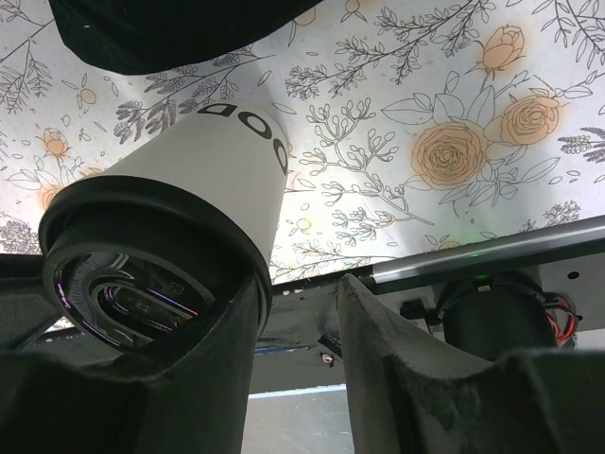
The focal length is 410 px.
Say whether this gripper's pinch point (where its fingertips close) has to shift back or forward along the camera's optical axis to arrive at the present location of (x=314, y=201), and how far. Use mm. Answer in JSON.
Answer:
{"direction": "forward", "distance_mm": 106}

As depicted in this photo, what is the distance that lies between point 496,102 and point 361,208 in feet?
0.305

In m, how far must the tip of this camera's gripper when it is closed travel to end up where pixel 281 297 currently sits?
0.167

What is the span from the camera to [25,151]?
0.876 feet

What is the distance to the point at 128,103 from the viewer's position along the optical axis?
0.768ft

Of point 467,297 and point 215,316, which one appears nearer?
point 215,316

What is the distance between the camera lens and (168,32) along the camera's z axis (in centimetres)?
18.5

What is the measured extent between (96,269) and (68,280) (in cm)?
1.4

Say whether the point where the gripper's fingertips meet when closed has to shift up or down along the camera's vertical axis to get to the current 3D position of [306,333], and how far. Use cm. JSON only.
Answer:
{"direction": "down", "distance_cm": 6.6}

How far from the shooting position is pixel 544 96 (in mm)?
197

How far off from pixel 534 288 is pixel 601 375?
0.247 meters

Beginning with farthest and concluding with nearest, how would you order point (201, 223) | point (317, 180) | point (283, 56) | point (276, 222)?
point (317, 180), point (283, 56), point (276, 222), point (201, 223)

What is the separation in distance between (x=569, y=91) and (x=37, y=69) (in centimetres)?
28.1

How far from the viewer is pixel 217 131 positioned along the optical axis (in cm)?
17.6

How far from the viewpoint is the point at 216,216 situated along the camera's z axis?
5.15 inches

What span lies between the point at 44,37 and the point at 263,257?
0.184 meters

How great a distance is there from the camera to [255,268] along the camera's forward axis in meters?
0.138

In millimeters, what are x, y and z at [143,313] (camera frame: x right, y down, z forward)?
(-58, 32, 148)

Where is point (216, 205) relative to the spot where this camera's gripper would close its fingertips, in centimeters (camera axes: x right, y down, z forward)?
(-2.6, -2.7, -1.5)

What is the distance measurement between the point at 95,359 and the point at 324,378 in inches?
9.45

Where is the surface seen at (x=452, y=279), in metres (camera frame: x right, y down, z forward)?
(0.096, 0.034, 0.262)

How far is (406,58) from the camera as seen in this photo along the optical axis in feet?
0.646

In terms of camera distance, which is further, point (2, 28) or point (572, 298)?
point (572, 298)

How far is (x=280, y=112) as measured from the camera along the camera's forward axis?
22.3 cm

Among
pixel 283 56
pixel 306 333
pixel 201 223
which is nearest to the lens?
pixel 201 223

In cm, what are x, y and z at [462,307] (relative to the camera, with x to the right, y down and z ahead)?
(9.8, 5.0, 25.0)
